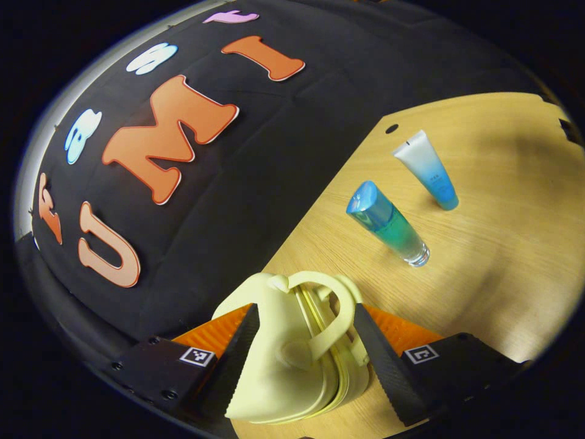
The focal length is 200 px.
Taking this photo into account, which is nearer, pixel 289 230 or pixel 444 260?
pixel 444 260

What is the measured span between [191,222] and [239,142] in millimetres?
309

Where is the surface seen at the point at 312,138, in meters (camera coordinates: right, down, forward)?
(0.064, -0.305, 0.595)

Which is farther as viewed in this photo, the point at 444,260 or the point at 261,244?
the point at 261,244

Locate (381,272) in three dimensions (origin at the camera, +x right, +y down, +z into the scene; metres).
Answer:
(0.145, 0.098, 0.286)

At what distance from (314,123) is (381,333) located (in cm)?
65.7

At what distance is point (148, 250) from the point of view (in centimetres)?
51.4

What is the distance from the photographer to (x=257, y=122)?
1.709ft

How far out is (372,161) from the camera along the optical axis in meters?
0.522

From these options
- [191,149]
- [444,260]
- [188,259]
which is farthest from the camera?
[188,259]

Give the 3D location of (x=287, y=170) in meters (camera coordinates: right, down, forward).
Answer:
(-0.016, -0.178, 0.605)

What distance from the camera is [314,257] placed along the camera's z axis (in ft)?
1.586

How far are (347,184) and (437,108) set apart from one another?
0.416 metres

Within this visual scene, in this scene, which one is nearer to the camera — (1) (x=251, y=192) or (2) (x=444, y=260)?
(2) (x=444, y=260)

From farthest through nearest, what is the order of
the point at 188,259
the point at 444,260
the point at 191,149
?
the point at 188,259 > the point at 191,149 > the point at 444,260

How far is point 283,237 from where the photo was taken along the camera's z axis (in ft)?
2.219

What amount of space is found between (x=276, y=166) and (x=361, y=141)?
1.134 ft

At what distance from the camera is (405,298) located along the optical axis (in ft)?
0.711

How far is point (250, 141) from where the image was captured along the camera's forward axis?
0.533m

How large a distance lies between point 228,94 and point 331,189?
493 millimetres

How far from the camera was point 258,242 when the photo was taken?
2.121ft

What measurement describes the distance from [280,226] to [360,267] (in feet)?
1.213

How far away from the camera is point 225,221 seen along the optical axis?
583 mm
